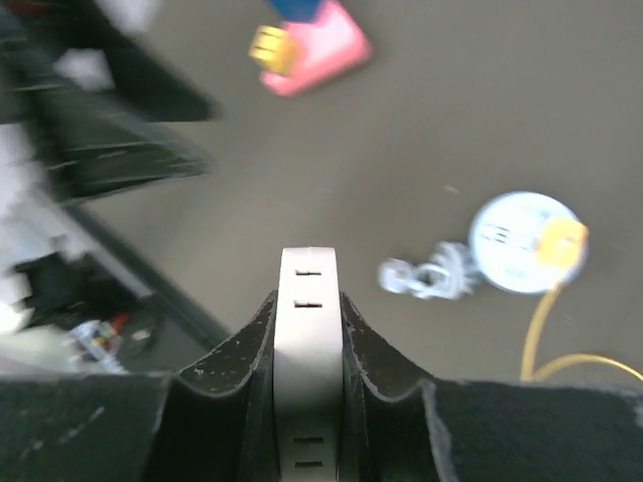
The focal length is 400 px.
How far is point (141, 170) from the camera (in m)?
0.22
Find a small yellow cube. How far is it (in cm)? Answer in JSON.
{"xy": [273, 50], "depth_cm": 46.2}
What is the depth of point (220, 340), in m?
0.54
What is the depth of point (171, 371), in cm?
55.3
